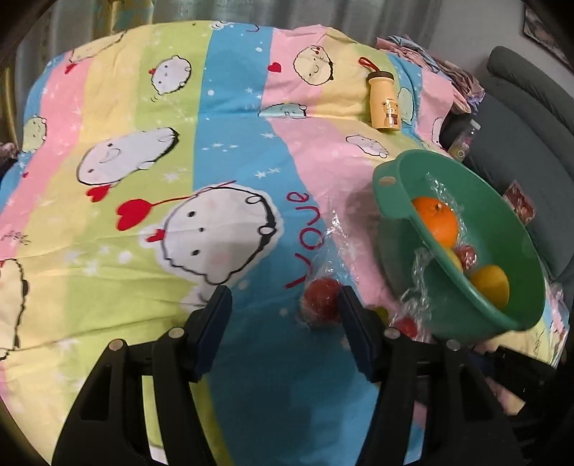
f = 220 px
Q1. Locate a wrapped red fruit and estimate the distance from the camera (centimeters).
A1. 321,301, 11.7 cm

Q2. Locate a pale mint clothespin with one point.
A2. I don't see any pale mint clothespin in this image.

